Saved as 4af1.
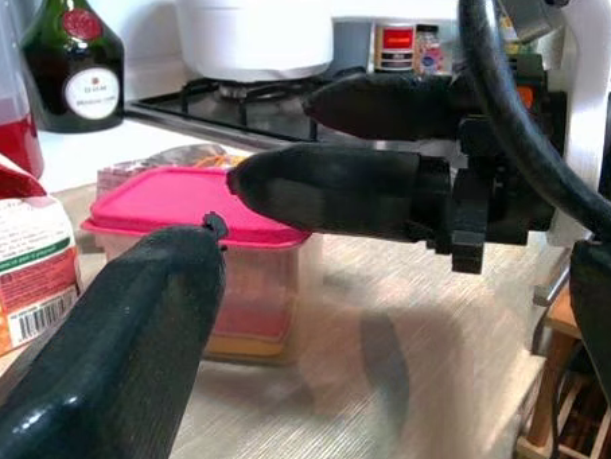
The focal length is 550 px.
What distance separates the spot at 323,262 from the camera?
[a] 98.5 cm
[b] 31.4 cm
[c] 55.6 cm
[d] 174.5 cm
[b]
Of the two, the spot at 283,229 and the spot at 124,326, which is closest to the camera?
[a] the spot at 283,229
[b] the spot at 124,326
[b]
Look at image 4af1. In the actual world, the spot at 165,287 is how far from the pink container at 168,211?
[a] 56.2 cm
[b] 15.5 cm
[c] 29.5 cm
[b]
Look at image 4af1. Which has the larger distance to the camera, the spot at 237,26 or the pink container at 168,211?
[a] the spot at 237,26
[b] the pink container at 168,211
[a]
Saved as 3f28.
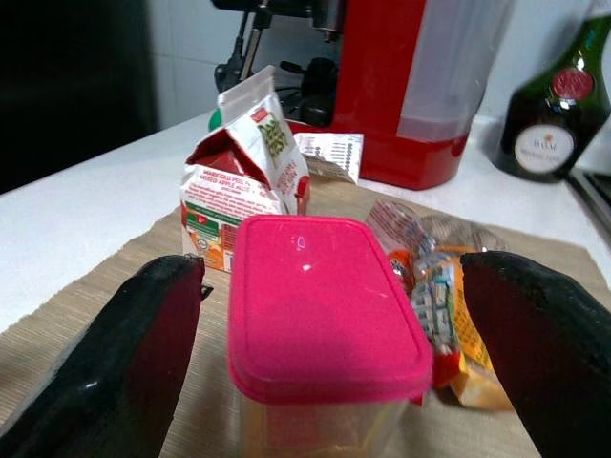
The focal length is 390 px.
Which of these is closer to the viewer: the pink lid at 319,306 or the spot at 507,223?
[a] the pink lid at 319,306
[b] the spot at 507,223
[a]
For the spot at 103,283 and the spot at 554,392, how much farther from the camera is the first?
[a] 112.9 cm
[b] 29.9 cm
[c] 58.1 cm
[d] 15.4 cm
[d]
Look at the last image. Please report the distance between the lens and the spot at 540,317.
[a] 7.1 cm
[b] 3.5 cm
[a]
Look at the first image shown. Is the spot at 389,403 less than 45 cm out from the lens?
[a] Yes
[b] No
[a]
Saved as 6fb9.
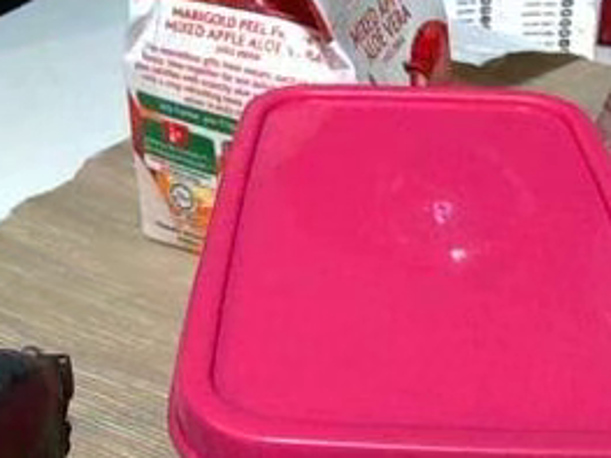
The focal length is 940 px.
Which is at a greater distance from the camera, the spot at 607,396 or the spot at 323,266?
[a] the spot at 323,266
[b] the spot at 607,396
[a]
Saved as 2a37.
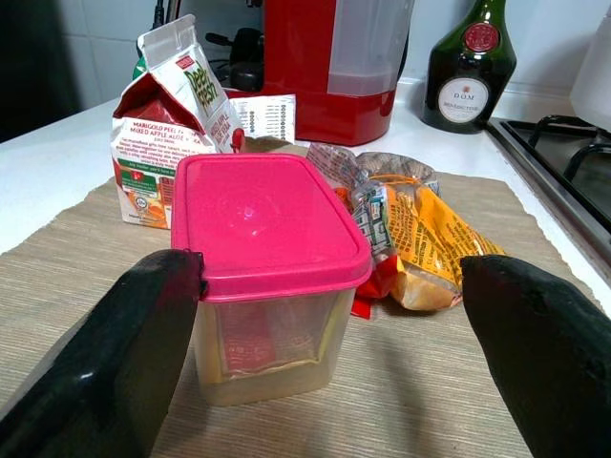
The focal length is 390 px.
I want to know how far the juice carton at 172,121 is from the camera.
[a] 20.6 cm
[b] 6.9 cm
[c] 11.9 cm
[a]
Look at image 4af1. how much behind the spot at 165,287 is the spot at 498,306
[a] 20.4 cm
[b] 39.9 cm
[a]
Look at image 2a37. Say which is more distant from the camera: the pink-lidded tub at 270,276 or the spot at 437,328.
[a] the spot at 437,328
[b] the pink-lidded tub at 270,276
[a]
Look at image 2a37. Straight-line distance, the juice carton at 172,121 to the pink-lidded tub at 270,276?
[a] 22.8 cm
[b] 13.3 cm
[b]
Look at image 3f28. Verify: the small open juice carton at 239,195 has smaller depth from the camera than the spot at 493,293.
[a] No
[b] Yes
[a]
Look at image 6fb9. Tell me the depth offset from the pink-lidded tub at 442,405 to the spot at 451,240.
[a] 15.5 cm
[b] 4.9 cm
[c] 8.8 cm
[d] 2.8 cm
[d]
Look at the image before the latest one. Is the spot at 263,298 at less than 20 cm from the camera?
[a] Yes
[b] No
[a]
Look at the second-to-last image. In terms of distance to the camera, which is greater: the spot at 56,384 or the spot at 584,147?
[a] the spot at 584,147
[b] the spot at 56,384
[a]
